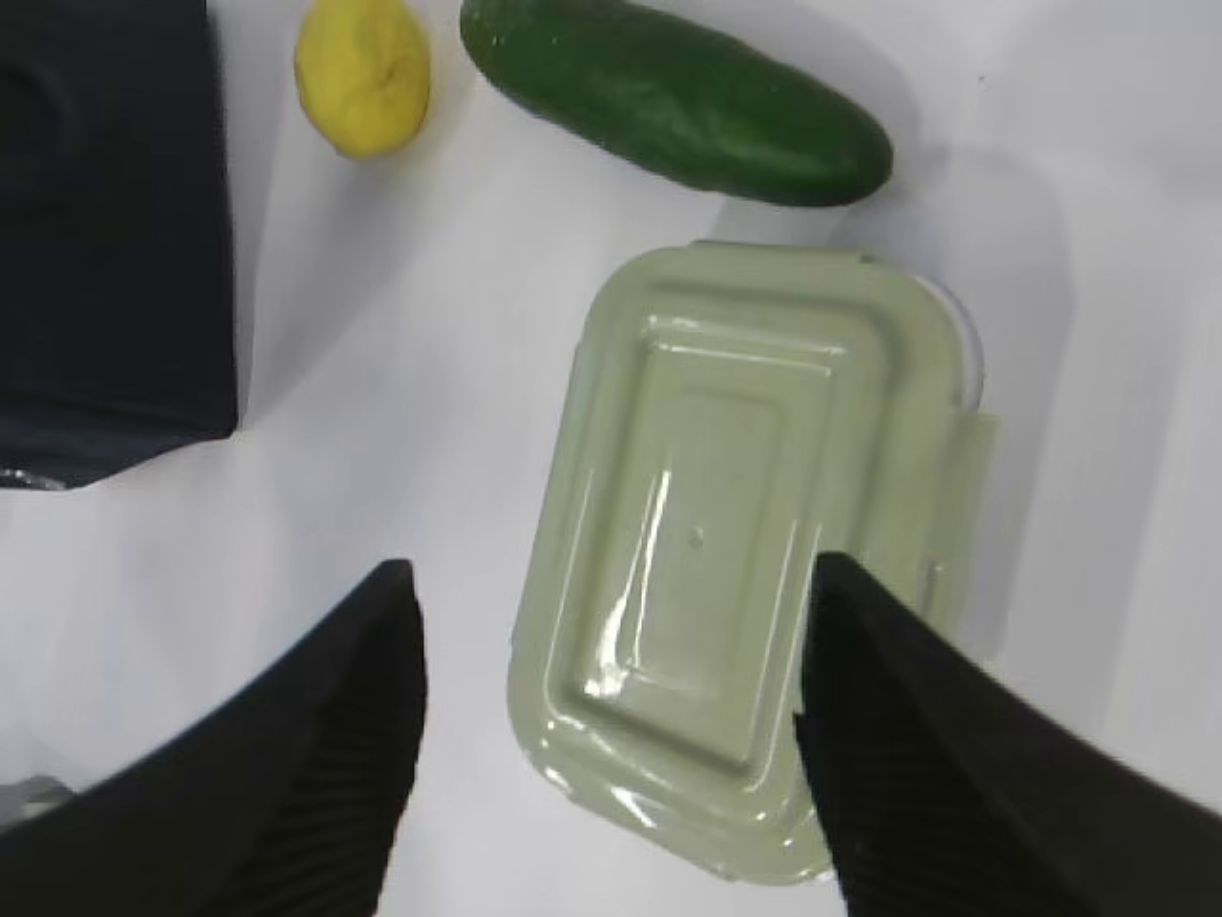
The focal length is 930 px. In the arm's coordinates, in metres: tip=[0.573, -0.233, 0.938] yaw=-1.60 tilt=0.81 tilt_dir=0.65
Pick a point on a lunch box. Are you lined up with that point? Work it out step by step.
Lunch box: pixel (753, 554)
Spot straight below the gripper: (919, 600)
Offset right in the image ≈ -0.022 m
Offset up in the image ≈ 0.011 m
Image right, in the arm's axes = (cos(yaw), sin(yaw)) = (cos(-1.60), sin(-1.60)) = (-0.029, -1.000)
Image up, in the arm's axes = (-sin(yaw), cos(yaw)) = (1.000, -0.029)
Move = offset right × image right + offset up × image up = -0.022 × (-0.029, -1.000) + 0.011 × (1.000, -0.029) = (0.012, 0.022) m
Goal = tip + move = (0.573, -0.233) + (0.012, 0.022) = (0.585, -0.211) m
Distance to move = √(0.012² + 0.022²) = 0.025 m
Lined up (within 0.02 m)? 0.025 ≥ 0.02, so no
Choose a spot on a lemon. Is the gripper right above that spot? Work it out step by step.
Lemon: pixel (361, 71)
Spot straight below the gripper: (919, 600)
Offset right in the image ≈ -0.181 m
Offset up in the image ≈ 0.194 m
Image right, in the arm's axes = (cos(yaw), sin(yaw)) = (cos(-1.60), sin(-1.60)) = (-0.029, -1.000)
Image up, in the arm's axes = (-sin(yaw), cos(yaw)) = (1.000, -0.029)
Move = offset right × image right + offset up × image up = -0.181 × (-0.029, -1.000) + 0.194 × (1.000, -0.029) = (0.199, 0.175) m
Goal = tip + move = (0.573, -0.233) + (0.199, 0.175) = (0.772, -0.058) m
Distance to move = √(0.199² + 0.175²) = 0.265 m
Lined up (within 0.02 m)? 0.265 ≥ 0.02, so no
